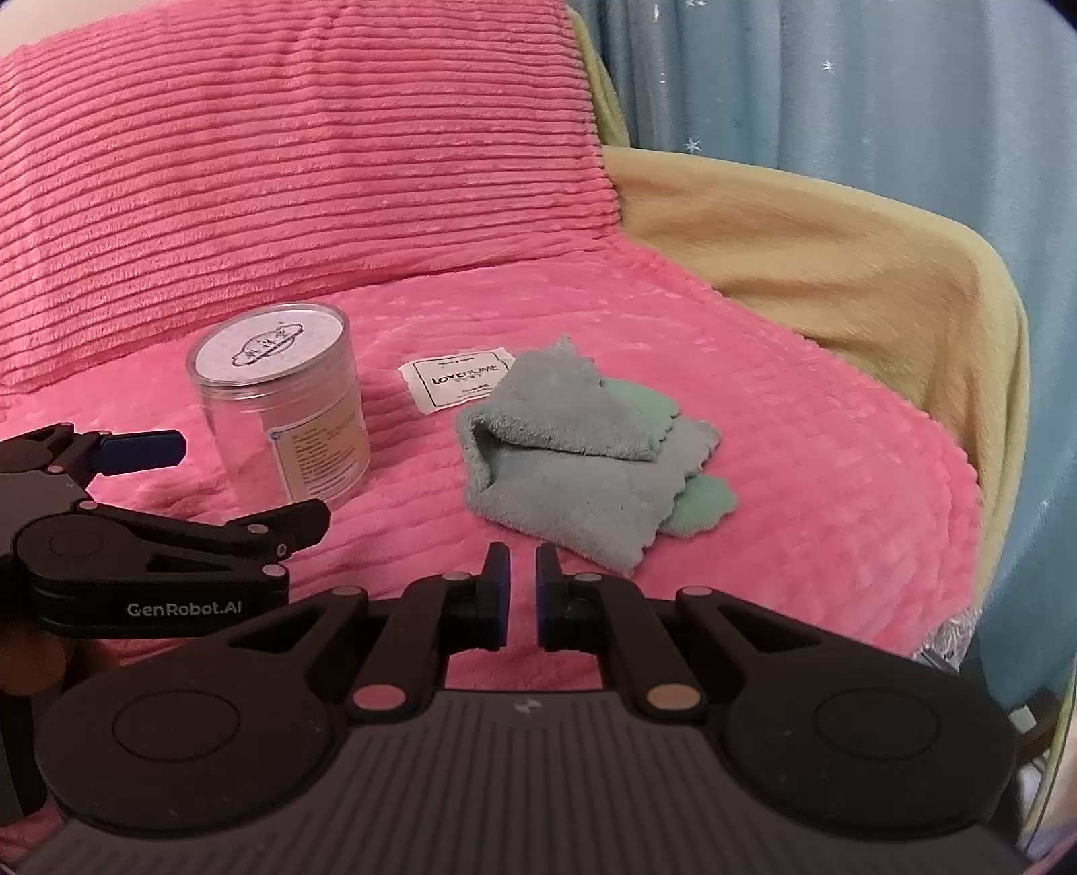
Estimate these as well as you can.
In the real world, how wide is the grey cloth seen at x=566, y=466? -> about 0.108 m
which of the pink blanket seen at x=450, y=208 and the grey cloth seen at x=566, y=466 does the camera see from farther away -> the pink blanket
